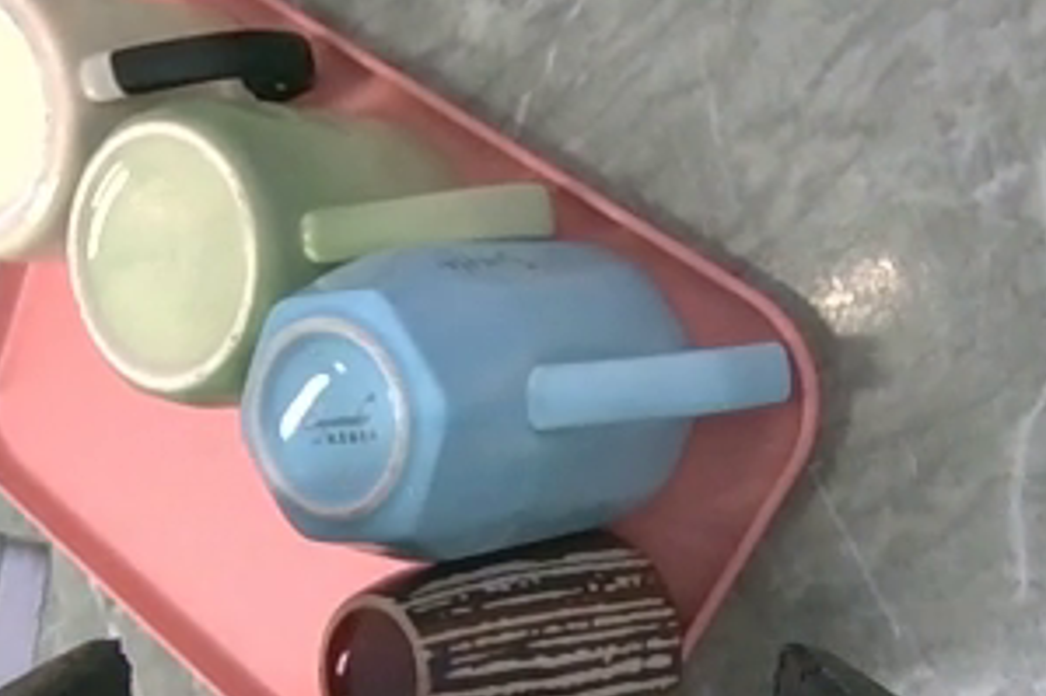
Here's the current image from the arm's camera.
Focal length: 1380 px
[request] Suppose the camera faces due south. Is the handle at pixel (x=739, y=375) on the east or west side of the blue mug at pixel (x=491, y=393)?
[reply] west
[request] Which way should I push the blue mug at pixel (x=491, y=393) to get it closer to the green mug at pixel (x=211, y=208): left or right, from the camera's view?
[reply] left
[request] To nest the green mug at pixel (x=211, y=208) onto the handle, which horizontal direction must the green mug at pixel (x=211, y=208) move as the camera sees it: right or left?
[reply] right
